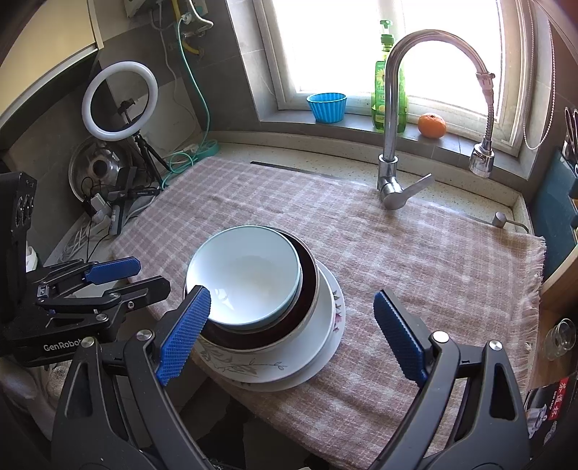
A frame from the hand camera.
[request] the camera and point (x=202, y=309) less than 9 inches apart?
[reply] yes
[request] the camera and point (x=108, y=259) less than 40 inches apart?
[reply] yes
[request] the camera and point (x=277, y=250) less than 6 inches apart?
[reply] no
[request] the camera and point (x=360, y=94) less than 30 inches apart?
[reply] yes
